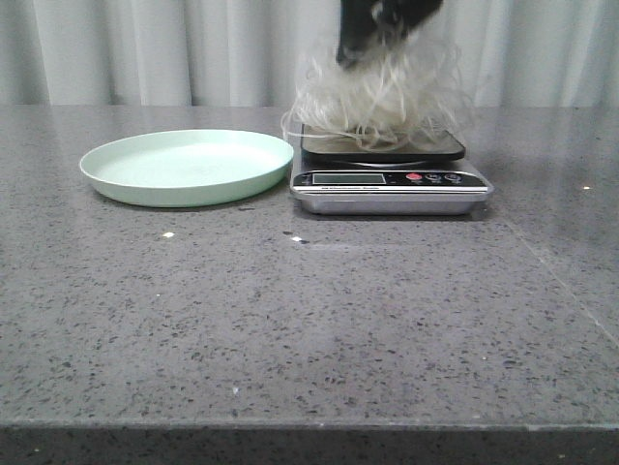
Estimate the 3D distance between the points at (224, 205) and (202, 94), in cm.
51.3
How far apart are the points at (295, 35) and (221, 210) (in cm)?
49.6
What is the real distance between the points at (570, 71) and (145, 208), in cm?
70.1
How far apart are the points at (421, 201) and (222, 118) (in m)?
0.574
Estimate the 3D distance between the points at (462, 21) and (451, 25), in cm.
2.0
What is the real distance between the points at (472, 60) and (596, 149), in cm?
28.3
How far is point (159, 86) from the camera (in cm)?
75.4
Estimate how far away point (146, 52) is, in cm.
73.3
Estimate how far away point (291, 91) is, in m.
0.795
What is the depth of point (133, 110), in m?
0.834
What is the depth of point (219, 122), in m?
0.829
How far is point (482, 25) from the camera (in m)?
0.763
